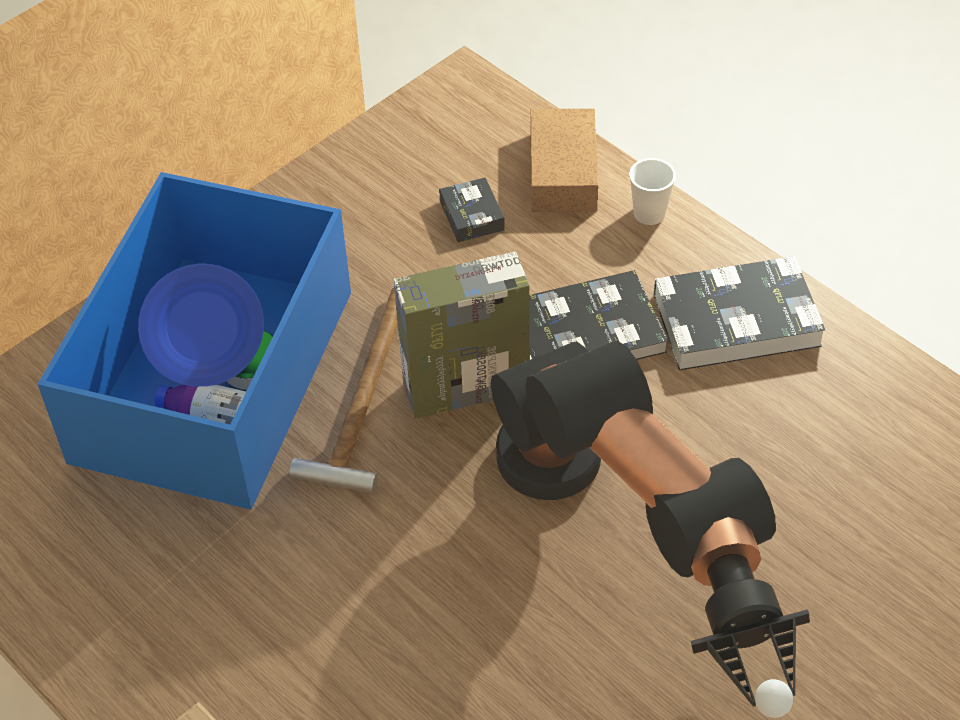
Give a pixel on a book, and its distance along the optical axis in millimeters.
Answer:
(738, 313), 2342 millimeters

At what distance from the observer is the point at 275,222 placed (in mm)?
2346

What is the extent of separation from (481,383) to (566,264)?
0.907 feet

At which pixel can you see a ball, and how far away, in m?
(774,698), 1.805 m

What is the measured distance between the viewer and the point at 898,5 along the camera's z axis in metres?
3.721

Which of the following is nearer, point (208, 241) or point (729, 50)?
point (208, 241)

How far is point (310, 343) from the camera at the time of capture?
2294 millimetres

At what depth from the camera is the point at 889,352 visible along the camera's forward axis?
234.0 centimetres

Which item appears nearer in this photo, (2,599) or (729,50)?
(2,599)

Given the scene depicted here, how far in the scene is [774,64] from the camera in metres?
3.613

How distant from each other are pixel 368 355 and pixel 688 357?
43.0 cm

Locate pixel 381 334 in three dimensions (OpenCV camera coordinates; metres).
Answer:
(-0.134, -0.035, 2.347)

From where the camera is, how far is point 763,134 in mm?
3483

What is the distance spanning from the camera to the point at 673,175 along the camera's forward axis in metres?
2.448

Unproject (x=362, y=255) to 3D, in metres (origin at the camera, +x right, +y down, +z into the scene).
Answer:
(-0.168, -0.150, 2.473)

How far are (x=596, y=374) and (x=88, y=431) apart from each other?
0.663 meters

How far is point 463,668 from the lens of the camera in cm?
205.5

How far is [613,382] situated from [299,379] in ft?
1.650

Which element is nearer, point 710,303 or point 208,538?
point 208,538
